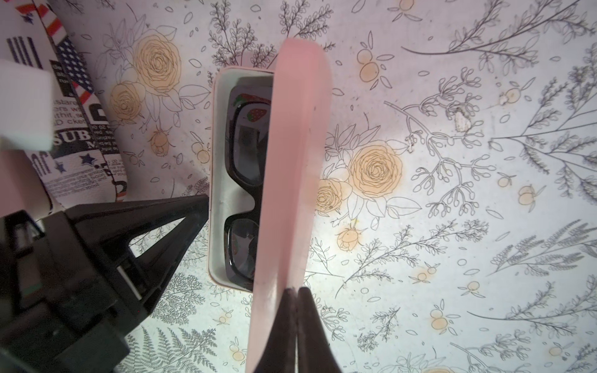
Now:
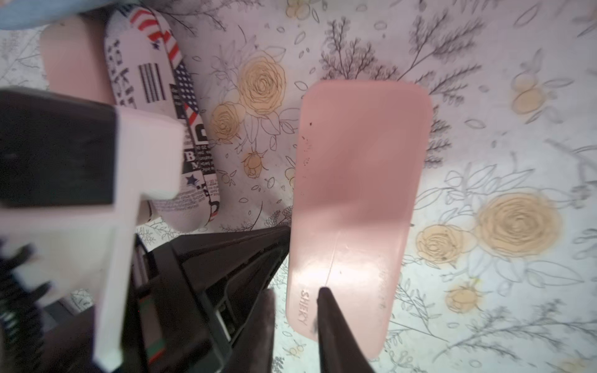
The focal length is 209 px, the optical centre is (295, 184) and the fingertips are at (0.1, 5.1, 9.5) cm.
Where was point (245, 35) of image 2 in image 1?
[134, 13]
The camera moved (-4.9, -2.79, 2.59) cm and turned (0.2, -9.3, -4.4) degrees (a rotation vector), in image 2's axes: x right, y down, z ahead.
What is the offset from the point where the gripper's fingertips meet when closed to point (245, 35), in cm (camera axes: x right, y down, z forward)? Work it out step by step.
Same point in image 1: (134, 13)
Lens distortion: small
Corrected for the turn = (134, 13) rotated by (-0.2, 9.3, 4.4) degrees = (194, 21)
Parallax in x = 194 - 245 = -51 px
Pixels from centre = 194 - 295 = -101 px
Depth = (focal length * move right - pixels from centre * move ahead) / parallax = (209 * (-4.9) - (-101) * 2.59) / (-51) = (-1024.1 - (-261.59)) / (-51) = -762.51 / (-51) = 15.0 cm
Right of the camera: about -3.6 cm
Down from the camera: about -10.0 cm
Offset = (right, down, depth) - fingertips = (-3.6, -10.0, 15.0) - (0.1, 5.1, 9.5) = (-3.7, -15.1, 5.5) cm
If I closed now, would that point be between the fingertips? no
